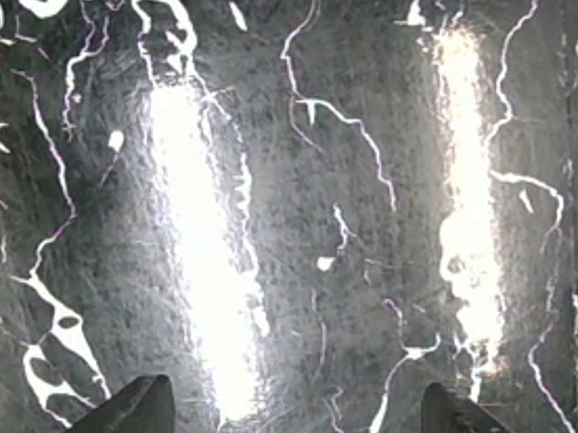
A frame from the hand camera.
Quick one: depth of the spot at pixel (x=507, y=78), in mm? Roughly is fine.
324
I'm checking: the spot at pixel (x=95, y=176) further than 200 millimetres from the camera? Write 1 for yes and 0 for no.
1
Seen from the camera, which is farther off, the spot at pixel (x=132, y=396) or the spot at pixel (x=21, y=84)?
spot at pixel (x=21, y=84)
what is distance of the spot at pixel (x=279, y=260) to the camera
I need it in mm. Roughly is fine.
307
